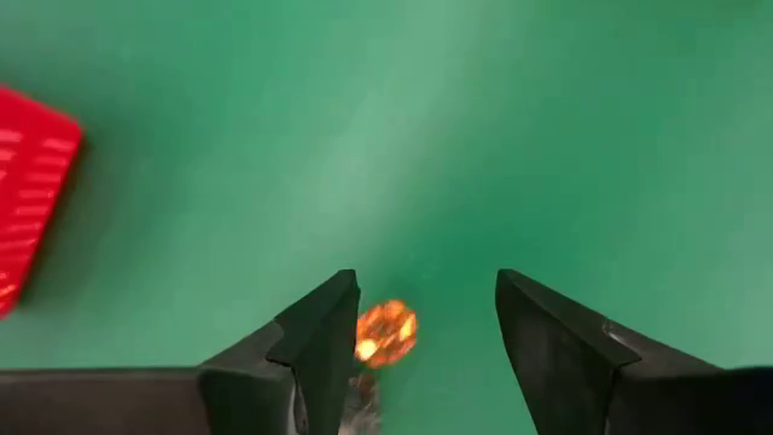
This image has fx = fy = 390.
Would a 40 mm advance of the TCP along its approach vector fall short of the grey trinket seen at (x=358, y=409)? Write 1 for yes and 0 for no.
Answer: 0
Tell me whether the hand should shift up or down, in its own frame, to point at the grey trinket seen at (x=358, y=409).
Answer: It's down in the gripper's frame.
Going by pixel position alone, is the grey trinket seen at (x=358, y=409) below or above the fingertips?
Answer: The grey trinket seen at (x=358, y=409) appears below the fingertips in the image.
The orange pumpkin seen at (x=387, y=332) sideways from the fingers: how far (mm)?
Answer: Best guess: 11 mm left.
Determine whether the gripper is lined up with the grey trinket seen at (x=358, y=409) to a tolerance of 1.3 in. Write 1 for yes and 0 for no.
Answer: 0
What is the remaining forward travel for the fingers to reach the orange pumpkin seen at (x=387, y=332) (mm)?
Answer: Looks like 25 mm.
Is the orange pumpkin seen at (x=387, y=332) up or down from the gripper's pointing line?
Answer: Shift down.
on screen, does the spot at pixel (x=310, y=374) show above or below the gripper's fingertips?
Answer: In the photo, the spot at pixel (x=310, y=374) is below the gripper's fingertips.
